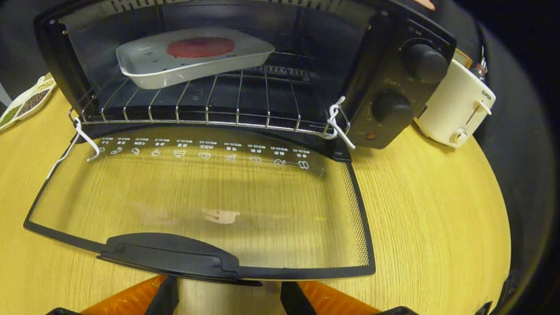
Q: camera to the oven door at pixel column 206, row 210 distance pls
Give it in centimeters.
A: 15.9 centimeters from the camera.
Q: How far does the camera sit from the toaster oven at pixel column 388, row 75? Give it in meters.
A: 0.152 meters.
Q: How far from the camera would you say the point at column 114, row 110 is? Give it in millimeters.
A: Depth: 167 millimeters.
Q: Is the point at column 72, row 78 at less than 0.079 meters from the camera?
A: No
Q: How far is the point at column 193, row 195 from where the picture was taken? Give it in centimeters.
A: Estimated at 16.6 centimeters.
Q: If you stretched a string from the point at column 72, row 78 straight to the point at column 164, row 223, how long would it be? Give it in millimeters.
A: Estimated: 189 millimeters.
